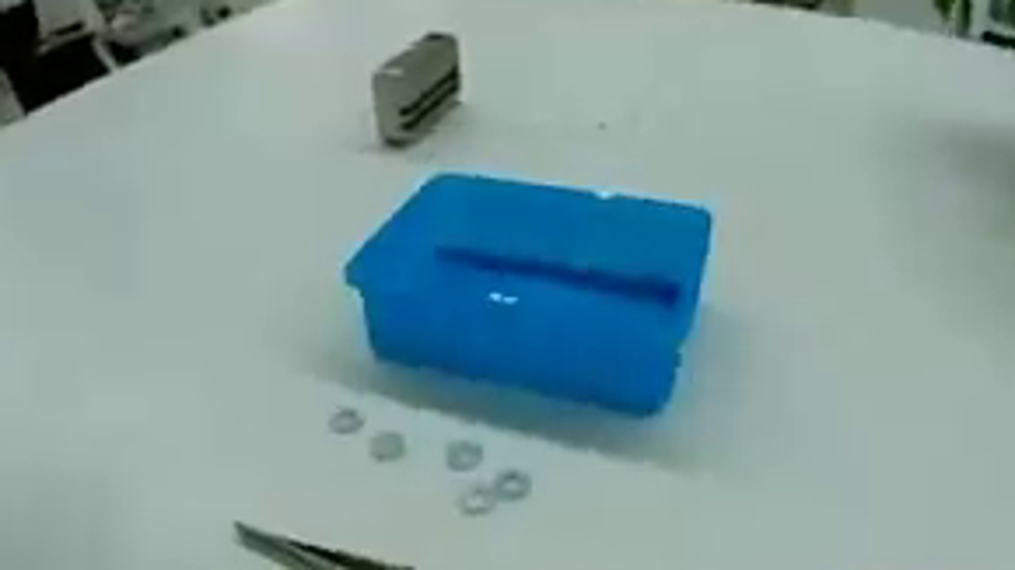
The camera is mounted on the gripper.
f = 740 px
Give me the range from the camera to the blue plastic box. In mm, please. Approximately 415 mm.
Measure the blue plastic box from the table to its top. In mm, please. Approximately 50 mm.
